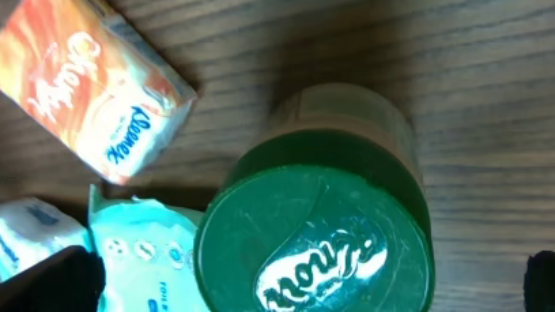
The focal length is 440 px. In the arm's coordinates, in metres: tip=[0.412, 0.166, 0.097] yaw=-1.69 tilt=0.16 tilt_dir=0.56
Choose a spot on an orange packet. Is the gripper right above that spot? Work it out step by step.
Orange packet: pixel (70, 60)
Where the gripper would land: (324, 249)
Gap right in the picture ≈ -0.104 m
Gap up in the picture ≈ 0.030 m
Picture right, in the arm's axes = (cos(yaw), sin(yaw)) = (cos(-1.69), sin(-1.69)) = (-0.119, -0.993)
Picture up, in the arm's axes = (-sin(yaw), cos(yaw)) = (0.993, -0.119)
Move = gap right * picture right + gap up * picture up = -0.104 * (-0.119, -0.993) + 0.030 * (0.993, -0.119) = (0.042, 0.100) m
Goal = tip + move = (0.412, 0.166) + (0.042, 0.100) = (0.454, 0.266) m
Distance to move = sqrt(0.042^2 + 0.100^2) = 0.108 m
Lined up (within 0.02 m)? 0.108 >= 0.02, so no
